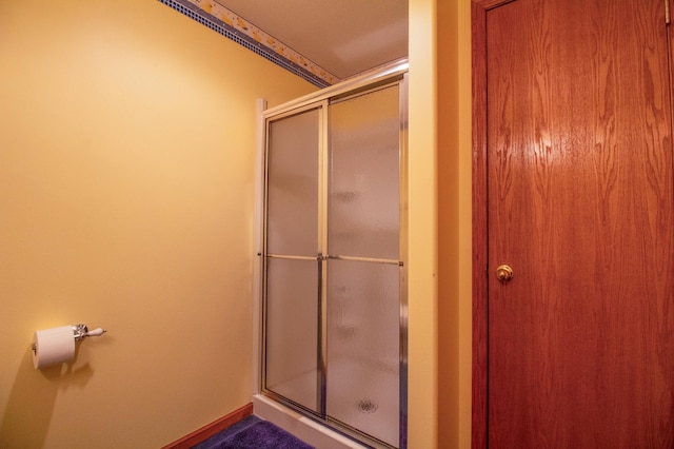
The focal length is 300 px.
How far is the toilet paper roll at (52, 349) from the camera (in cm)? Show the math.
Edge pixels: (55, 327), (55, 365)
Actual size ~ 15.2 cm
Apparent size = 365 - 327 = 38 px
Depth = focal length * actual size / apparent size = 300 * 15.2 / 38 = 120.0 cm
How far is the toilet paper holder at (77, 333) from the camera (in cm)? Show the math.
Edge pixels: (31, 348), (105, 330)
Actual size ~ 34.2 cm
Apparent size = sqrt((105 - 31)**2 + (348 - 330)**2) = 76 px
Depth = focal length * actual size / apparent size = 300 * 34.2 / 76 = 135.0 cm
